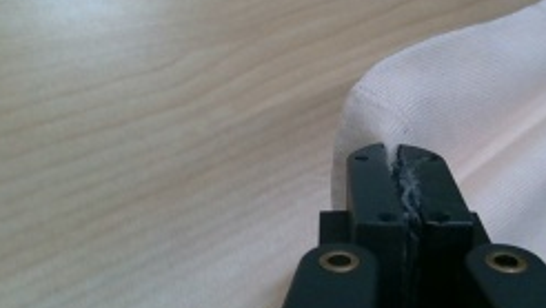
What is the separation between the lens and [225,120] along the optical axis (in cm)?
18.2

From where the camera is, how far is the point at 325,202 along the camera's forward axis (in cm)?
16.8

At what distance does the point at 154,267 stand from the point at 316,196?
0.189 feet

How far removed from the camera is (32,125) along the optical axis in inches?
6.65

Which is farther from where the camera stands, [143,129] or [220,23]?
[220,23]

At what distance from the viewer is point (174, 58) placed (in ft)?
0.644

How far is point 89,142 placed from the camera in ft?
0.552

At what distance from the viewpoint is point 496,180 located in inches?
4.56

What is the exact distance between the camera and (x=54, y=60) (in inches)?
7.34

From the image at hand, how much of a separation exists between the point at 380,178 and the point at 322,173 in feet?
0.279

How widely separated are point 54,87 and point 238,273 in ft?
0.304

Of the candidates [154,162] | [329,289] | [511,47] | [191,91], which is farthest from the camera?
[191,91]

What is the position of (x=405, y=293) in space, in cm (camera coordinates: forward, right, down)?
(7.9, 2.2, 2.4)

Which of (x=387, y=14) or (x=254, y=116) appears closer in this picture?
(x=254, y=116)

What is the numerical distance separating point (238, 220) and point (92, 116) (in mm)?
62

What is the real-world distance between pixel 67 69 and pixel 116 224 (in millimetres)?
66

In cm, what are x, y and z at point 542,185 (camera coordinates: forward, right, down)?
(11.8, 7.1, 0.8)

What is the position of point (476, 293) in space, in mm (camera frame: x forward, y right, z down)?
(65, 29, 20)

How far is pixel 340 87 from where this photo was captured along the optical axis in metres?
0.202

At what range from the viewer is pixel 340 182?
0.114 m

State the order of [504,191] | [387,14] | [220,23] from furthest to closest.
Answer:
1. [387,14]
2. [220,23]
3. [504,191]

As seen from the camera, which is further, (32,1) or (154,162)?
(32,1)
